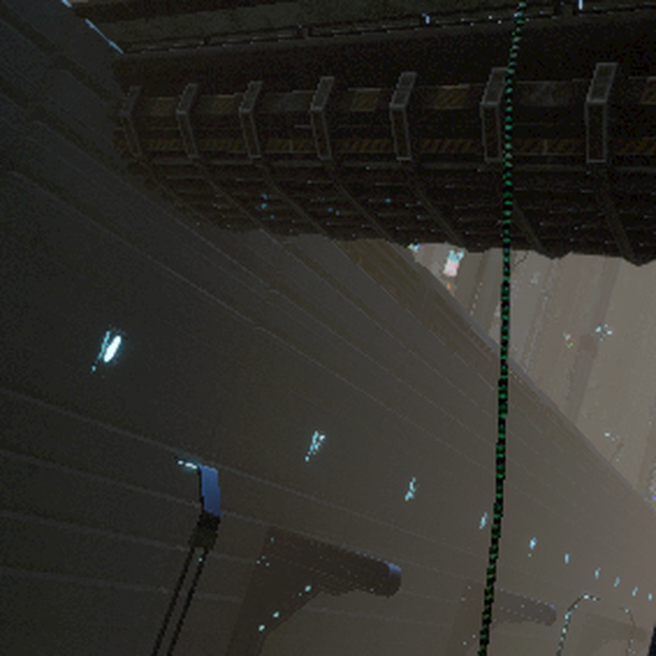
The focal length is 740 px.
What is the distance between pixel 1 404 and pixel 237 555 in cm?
696

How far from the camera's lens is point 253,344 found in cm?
1712

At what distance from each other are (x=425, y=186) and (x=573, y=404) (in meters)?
39.2

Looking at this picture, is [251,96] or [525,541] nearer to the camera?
[251,96]

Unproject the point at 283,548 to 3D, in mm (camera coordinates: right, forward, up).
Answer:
(-969, 17491, -5280)

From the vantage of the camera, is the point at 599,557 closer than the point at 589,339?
Yes

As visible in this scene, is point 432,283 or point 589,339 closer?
point 432,283

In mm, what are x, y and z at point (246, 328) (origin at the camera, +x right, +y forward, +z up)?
(-1636, 16818, -99)

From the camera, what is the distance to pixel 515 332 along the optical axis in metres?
53.1

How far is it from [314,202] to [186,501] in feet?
23.7

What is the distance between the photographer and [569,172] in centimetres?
902

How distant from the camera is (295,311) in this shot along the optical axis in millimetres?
17987

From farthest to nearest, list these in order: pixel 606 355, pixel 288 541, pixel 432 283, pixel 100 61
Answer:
pixel 606 355
pixel 432 283
pixel 288 541
pixel 100 61

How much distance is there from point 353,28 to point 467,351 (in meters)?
16.0

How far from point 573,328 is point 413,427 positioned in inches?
1628

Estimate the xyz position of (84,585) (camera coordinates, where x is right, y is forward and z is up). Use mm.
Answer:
(-4414, 14236, -4856)

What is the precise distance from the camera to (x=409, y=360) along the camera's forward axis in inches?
868

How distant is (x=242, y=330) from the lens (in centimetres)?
1671

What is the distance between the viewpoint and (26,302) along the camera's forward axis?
13273mm

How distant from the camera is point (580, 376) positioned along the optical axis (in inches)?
1838

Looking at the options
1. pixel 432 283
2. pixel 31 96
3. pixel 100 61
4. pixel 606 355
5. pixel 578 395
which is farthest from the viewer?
pixel 606 355

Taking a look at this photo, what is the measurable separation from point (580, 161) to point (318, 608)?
49.9ft

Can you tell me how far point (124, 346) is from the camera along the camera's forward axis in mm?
14585
